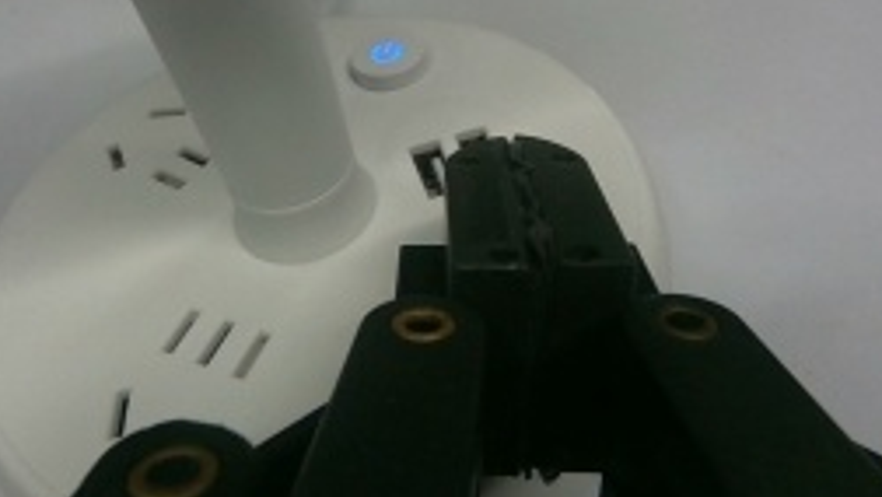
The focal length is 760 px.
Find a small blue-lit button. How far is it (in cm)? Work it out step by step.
Location: (390, 61)
Edge pixels: (351, 63), (425, 63)
Size in pixels = 425 - 351 = 74 px
Physical size ≈ 1.5 cm
Depth = focal length · physical size / size in pixels = 760 · 1.5 / 74 = 15.4 cm
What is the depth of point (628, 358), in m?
0.07
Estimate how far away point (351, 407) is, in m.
0.06
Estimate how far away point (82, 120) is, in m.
0.20
